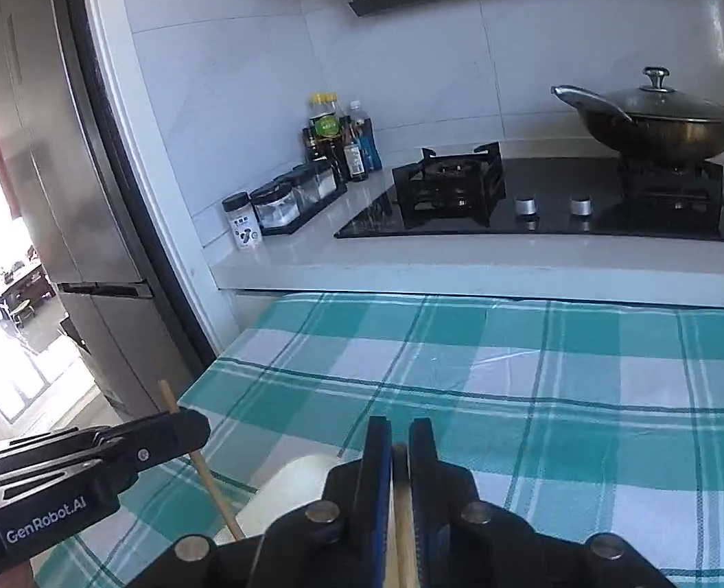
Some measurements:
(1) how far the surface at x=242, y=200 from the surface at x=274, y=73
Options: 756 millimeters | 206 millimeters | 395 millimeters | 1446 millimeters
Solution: 395 millimeters
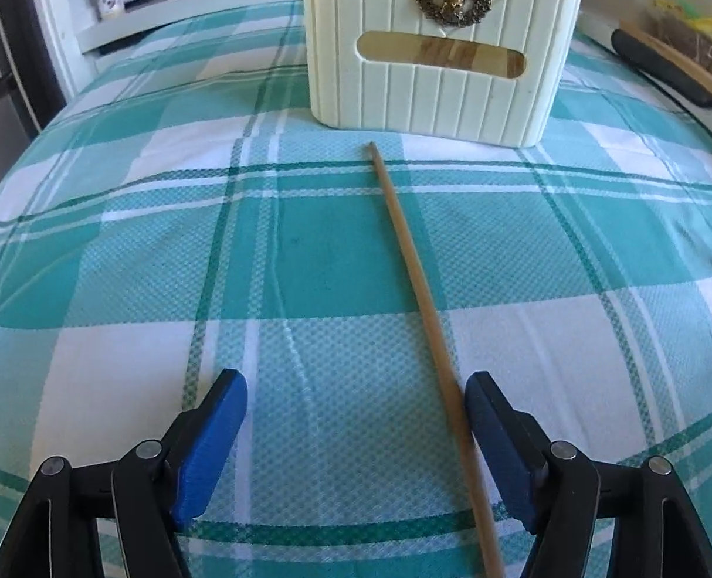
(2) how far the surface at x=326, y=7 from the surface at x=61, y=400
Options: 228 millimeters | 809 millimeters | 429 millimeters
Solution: 228 millimeters
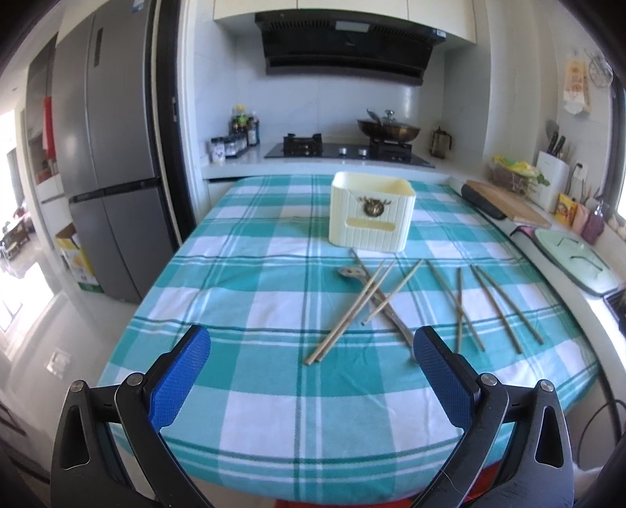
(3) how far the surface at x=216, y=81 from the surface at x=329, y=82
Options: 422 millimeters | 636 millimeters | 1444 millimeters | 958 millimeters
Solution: 636 millimeters
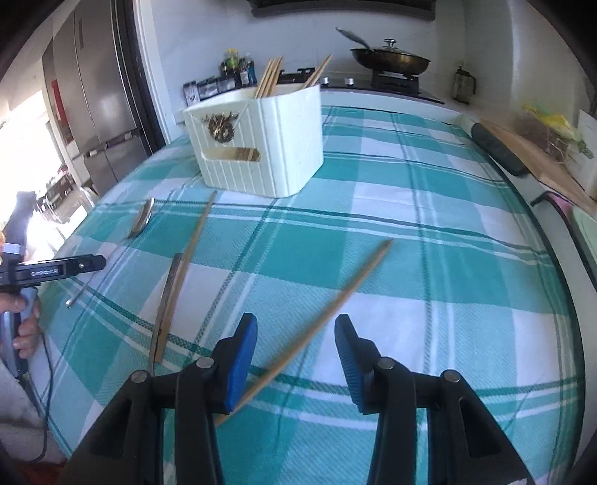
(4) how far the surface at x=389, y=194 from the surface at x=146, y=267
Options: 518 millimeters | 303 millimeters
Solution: 303 millimeters
